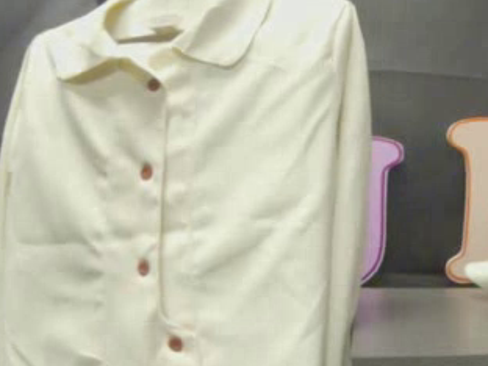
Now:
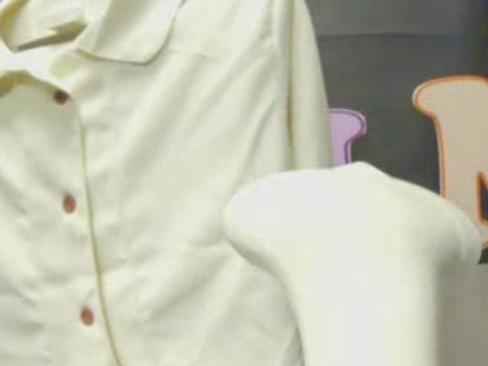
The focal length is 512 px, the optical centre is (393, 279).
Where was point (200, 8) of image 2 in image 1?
[277, 28]
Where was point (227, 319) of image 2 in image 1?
[264, 283]
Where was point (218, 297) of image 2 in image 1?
[259, 263]
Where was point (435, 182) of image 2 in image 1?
[460, 213]
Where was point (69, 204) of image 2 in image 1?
[146, 172]
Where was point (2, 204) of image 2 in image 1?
[86, 166]
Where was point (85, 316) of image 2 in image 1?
[142, 268]
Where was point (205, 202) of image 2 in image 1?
[261, 184]
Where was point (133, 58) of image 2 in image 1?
[219, 62]
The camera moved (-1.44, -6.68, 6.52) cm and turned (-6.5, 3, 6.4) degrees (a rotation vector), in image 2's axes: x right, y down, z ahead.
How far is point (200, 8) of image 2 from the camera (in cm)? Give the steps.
Same point in image 1: (277, 28)
Lens distortion: too large to triangulate
Depth ≈ 33.5 cm
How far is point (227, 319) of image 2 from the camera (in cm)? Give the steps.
Same point in image 1: (264, 283)
Lens distortion: too large to triangulate
Depth ≈ 37.1 cm
